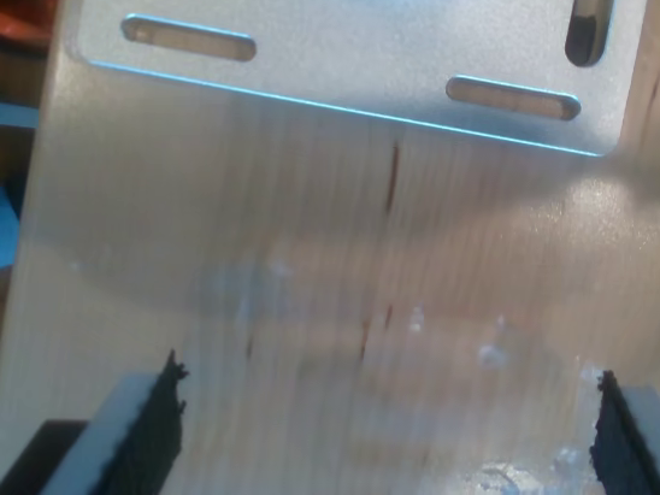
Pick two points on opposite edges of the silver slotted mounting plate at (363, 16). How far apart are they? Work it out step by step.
Actual size ≈ 12.6 cm
Opposite edges: (77, 35), (638, 35)
Apparent size = 638 - 77 = 561 px
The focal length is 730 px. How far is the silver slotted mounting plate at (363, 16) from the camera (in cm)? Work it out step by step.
Depth = focal length * actual size / apparent size = 730 * 12.6 / 561 = 16.4 cm
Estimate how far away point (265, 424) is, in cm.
17.6
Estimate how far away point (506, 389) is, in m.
0.176
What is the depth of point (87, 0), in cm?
16.5
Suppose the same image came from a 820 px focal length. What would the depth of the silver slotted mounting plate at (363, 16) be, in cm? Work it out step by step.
Depth = focal length * actual size / apparent size = 820 * 12.6 / 561 = 18.4 cm
